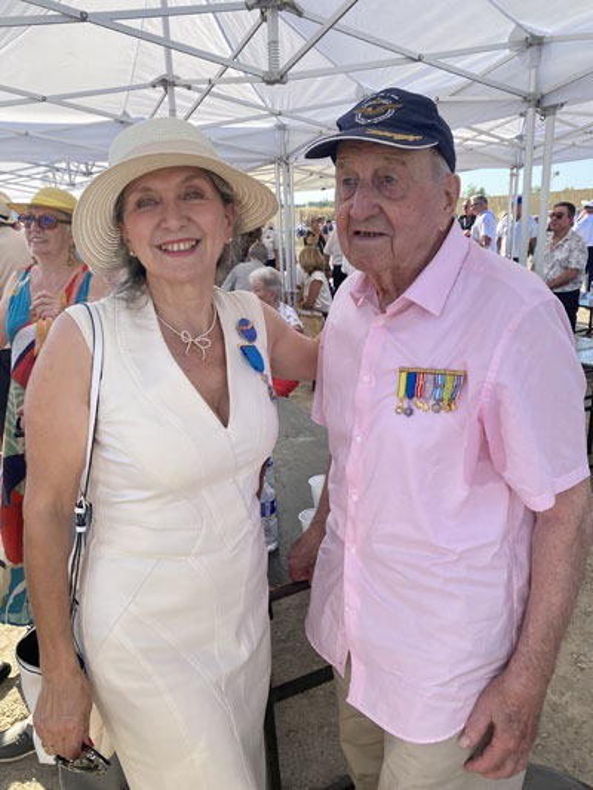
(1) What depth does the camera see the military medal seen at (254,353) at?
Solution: ~1.131m
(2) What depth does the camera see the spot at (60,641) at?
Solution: ~0.994m
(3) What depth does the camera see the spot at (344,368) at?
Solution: ~1.098m
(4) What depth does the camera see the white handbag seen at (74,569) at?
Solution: ~1.019m
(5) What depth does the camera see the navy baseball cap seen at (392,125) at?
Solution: ~0.963m
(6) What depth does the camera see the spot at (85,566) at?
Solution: ~1.019m
